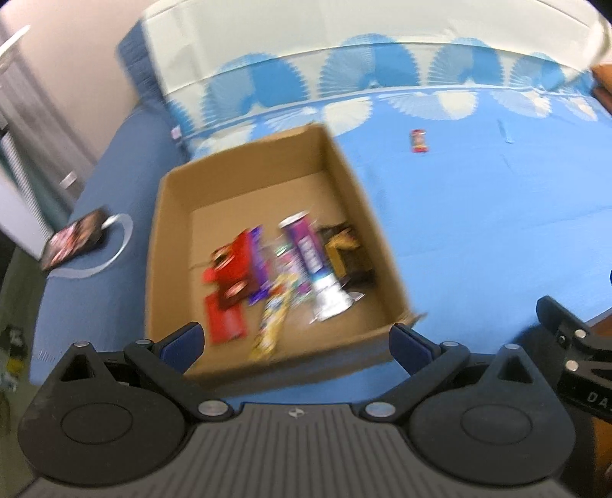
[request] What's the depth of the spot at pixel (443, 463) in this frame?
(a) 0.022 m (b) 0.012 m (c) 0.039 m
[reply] c
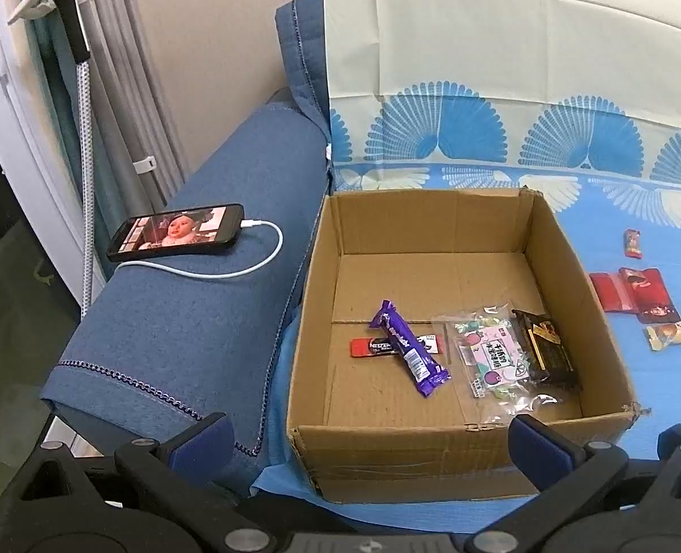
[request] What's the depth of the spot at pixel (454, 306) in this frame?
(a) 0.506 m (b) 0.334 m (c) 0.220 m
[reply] a
